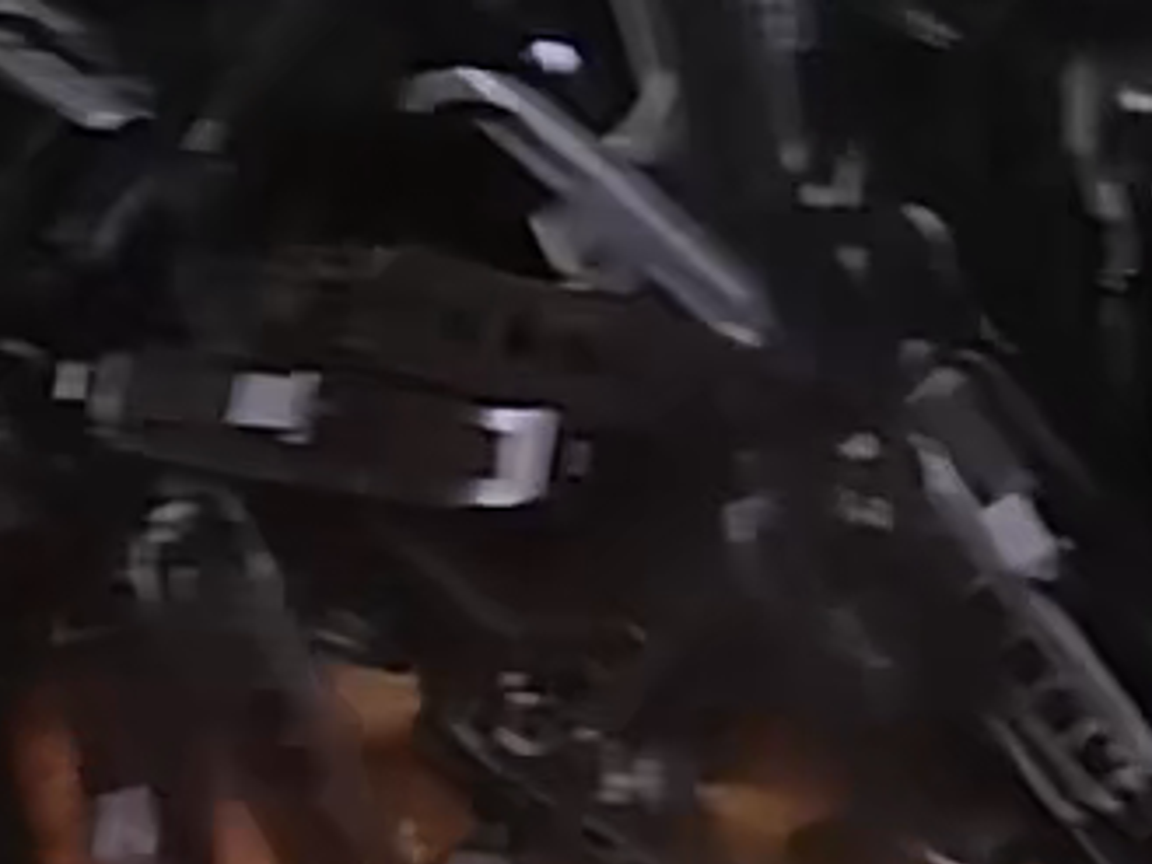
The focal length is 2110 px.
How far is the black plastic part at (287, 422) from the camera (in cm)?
31.2
